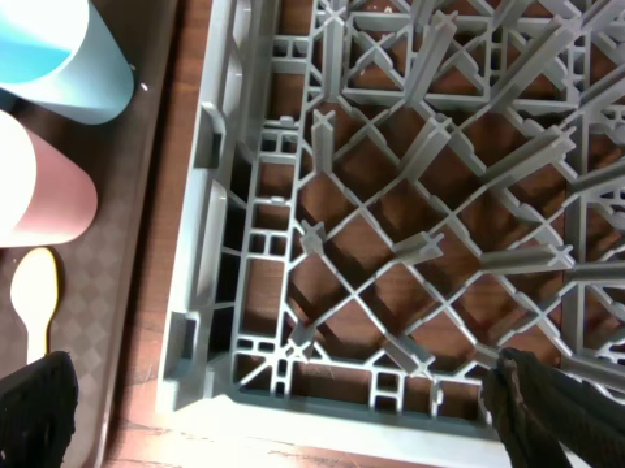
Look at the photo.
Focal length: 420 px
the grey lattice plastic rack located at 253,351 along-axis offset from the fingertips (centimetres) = 14
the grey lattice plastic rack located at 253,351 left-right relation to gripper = left
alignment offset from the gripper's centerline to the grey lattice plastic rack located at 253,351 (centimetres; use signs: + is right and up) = -2, -11
